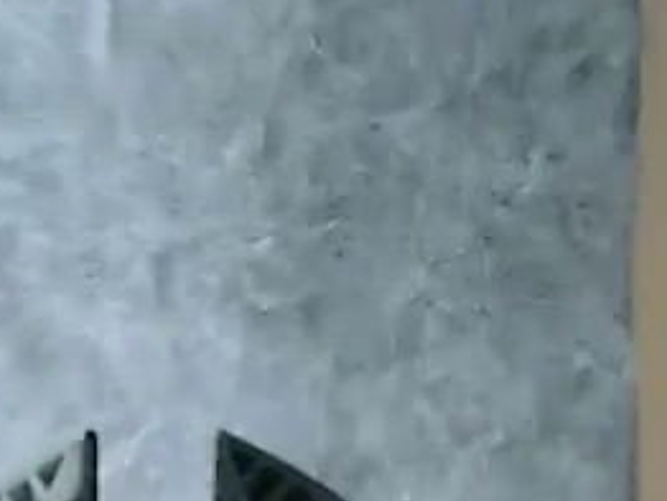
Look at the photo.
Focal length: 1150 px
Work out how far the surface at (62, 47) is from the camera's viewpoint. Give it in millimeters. 184 mm
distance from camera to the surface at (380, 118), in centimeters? 18.9 cm
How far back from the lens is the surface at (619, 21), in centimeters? 19.1 cm
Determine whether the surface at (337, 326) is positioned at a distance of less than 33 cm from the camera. yep
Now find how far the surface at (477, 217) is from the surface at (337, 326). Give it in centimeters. 2.9 cm
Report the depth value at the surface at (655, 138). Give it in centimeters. 18.7 cm
